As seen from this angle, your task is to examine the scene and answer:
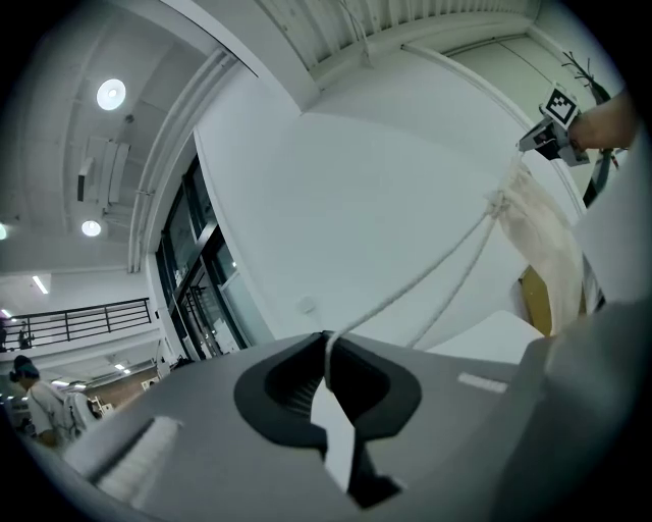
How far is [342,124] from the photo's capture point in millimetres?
817

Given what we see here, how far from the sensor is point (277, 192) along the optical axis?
3.342 ft

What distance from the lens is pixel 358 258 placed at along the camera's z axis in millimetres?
818

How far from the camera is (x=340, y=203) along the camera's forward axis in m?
0.846

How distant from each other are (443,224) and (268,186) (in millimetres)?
1146

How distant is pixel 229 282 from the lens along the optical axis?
1798 mm

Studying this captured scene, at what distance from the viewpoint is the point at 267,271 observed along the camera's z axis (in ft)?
3.504

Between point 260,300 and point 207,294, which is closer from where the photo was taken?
point 260,300

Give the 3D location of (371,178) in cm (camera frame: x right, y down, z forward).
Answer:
(26.9, -43.3, 77.3)

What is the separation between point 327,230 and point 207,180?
1643 mm

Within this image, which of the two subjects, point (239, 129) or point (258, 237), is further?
point (239, 129)

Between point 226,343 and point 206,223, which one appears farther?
point 206,223

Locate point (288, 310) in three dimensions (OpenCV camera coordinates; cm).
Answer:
(-23.0, 36.4, 100.5)

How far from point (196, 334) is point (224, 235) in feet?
8.680

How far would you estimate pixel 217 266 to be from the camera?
6.463 feet

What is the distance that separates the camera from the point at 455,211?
2.000 ft

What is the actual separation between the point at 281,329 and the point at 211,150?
2.210 metres
